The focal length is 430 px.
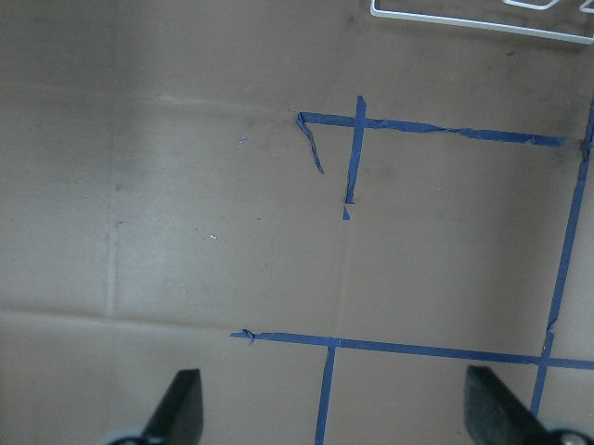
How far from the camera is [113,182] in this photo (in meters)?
0.454

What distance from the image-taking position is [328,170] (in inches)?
17.81

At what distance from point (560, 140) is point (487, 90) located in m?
0.094

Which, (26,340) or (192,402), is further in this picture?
(26,340)

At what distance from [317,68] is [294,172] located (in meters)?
0.108

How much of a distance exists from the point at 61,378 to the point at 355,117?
17.28 inches

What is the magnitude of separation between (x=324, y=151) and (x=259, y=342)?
223 mm

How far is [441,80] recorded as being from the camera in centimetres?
43.8

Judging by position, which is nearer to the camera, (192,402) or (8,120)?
(192,402)

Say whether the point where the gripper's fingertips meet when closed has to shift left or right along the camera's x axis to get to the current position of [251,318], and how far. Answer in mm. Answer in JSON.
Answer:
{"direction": "left", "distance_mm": 65}

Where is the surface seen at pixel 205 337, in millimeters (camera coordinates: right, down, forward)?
(-104, 129, 482)

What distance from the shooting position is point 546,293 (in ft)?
1.554

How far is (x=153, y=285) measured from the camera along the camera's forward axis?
18.59 inches

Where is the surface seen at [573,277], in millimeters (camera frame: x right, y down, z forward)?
(300, 60, 471)

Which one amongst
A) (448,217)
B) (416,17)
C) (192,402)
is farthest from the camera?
(448,217)

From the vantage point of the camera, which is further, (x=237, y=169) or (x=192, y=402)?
(x=237, y=169)

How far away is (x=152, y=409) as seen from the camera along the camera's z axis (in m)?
0.496

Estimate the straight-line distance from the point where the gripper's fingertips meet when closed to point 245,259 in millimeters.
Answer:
316

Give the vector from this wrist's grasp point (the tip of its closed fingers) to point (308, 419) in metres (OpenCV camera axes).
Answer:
(-0.001, 0.170, 0.338)

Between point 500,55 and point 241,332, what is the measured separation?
0.398m

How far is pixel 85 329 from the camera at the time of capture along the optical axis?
1.577ft

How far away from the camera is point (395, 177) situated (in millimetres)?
454

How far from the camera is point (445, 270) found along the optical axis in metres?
0.470

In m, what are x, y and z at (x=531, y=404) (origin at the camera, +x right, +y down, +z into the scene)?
(0.268, 0.210, 0.495)

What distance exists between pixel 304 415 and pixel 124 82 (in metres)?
0.413

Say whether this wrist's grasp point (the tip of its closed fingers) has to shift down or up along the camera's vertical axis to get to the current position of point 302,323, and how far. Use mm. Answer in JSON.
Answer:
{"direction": "down", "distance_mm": 54}

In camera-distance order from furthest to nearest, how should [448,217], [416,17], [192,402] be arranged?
[448,217]
[416,17]
[192,402]
